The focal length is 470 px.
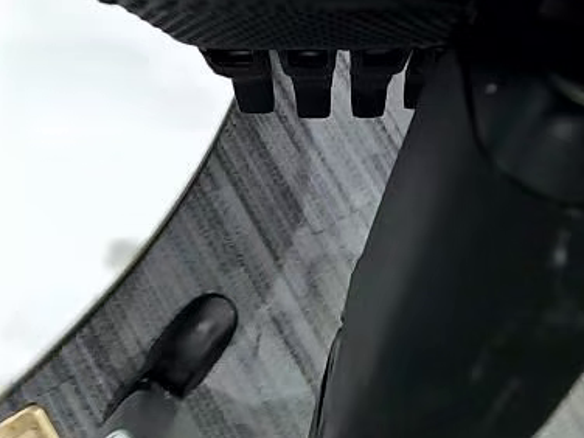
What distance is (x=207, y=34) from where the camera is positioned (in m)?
0.078

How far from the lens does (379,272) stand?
67mm

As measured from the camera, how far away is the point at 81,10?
273 millimetres

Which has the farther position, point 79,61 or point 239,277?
point 239,277

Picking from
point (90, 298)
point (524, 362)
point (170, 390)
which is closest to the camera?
point (524, 362)

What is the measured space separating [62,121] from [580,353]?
26.8cm

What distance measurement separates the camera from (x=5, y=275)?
25.0 cm

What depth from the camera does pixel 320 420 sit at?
3.74 inches

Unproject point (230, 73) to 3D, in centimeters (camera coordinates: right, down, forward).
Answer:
(-1.7, -4.1, 13.2)

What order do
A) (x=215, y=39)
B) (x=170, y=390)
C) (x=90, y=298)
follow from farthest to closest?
(x=170, y=390) > (x=90, y=298) > (x=215, y=39)

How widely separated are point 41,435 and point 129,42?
1.727ft

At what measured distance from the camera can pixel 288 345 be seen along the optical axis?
2.123ft

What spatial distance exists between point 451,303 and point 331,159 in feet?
2.075

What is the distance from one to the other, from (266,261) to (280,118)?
20.5 cm

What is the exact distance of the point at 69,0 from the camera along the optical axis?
27.3cm

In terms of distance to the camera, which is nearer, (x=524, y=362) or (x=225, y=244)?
(x=524, y=362)

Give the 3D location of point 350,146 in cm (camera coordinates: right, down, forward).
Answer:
(8.8, -10.7, 68.8)

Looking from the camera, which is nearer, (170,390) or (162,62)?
(162,62)

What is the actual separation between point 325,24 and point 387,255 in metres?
0.036

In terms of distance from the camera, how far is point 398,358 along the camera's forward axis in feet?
0.219

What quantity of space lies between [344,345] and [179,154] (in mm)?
209

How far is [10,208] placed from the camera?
0.837ft

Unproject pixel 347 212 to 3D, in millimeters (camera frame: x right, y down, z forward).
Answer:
(81, -10, 675)
